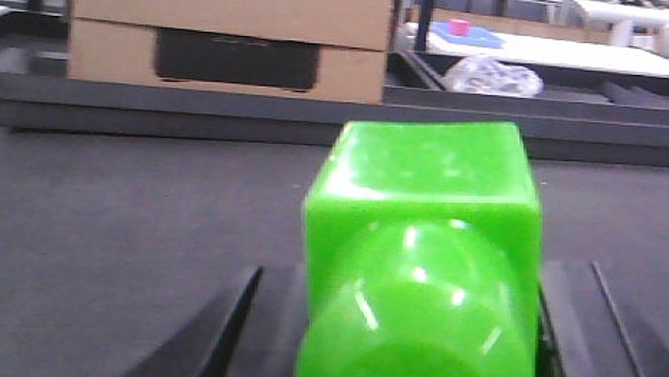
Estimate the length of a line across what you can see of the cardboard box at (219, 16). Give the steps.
Physical size ≈ 44.1 cm
Edge pixels: (72, 2), (388, 33)
Size in the image = √((388 − 72)² + (33 − 2)²) = 318 px
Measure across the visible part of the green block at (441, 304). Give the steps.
Physical size ≈ 3.1 cm
Edge pixels: (309, 300), (536, 308)
Size in the image = √((536 − 309)² + (308 − 300)²) = 227 px
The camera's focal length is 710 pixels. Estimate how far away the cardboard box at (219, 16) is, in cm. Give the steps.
Distance from the camera = focal length × physical size ÷ size in the image = 710 × 44.1 ÷ 318 = 98.5 cm
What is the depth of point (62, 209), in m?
0.783
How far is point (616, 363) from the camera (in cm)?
9.1
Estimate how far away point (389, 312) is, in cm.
8.6
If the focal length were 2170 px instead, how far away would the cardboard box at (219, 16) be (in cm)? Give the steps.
Distance from the camera = focal length × physical size ÷ size in the image = 2170 × 44.1 ÷ 318 = 300.9 cm
